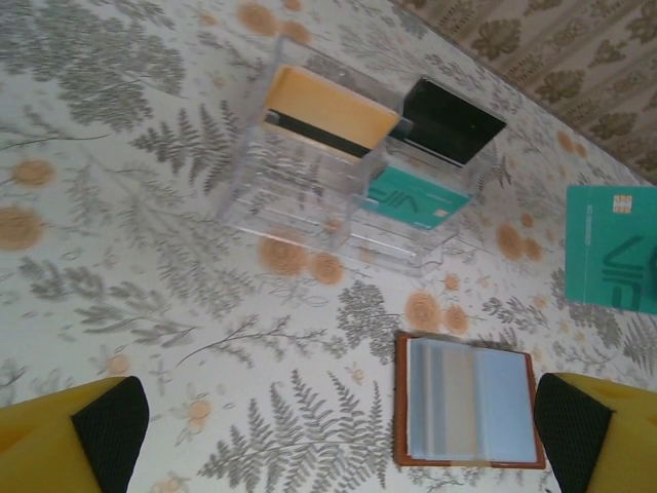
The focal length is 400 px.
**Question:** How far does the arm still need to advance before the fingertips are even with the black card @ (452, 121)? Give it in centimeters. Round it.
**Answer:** about 26 cm

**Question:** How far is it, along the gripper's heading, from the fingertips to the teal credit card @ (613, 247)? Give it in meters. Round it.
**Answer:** about 0.14 m

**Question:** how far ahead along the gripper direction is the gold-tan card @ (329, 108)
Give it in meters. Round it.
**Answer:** about 0.23 m

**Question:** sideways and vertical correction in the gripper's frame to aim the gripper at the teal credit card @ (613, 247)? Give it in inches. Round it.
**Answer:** right 6 in, down 1 in

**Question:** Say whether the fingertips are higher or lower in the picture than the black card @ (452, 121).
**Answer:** lower

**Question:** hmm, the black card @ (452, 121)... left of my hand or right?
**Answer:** right

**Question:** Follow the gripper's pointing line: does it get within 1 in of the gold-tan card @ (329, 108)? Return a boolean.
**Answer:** false

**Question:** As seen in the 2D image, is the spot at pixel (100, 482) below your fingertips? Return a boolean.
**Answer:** true

